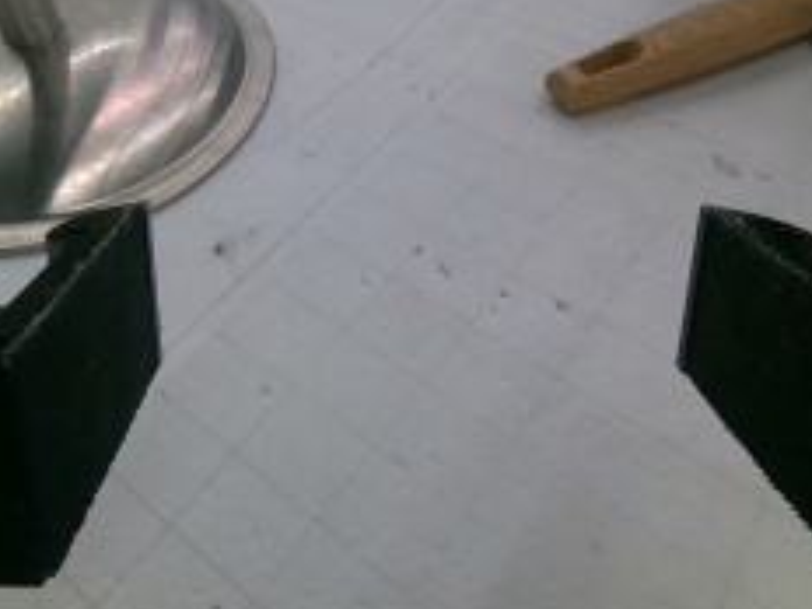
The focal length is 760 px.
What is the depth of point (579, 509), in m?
0.158
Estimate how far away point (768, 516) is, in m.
0.156
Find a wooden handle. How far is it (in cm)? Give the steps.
Location: (740, 26)
Edges: (700, 10), (721, 65)
Apparent span = √((721 - 700)² + (65 - 10)²) = 59 px
True span ≈ 1.9 cm
Depth = focal length · true span / apparent span = 760 · 1.9 / 59 = 24.5 cm
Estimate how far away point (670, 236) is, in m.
0.205
